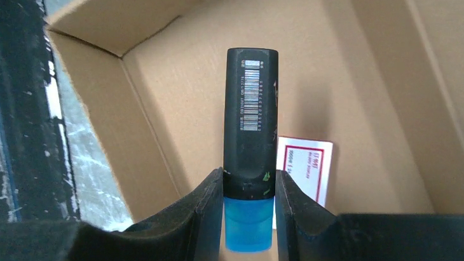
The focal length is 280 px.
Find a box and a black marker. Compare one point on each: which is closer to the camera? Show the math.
Box: at (404, 60), depth ≈ 18.3 cm
Black marker: at (250, 116), depth ≈ 13.0 cm
Comparison: 13.0 < 18.3
Answer: black marker
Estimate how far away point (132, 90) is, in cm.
22.2
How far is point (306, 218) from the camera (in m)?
0.079
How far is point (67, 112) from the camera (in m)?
0.237
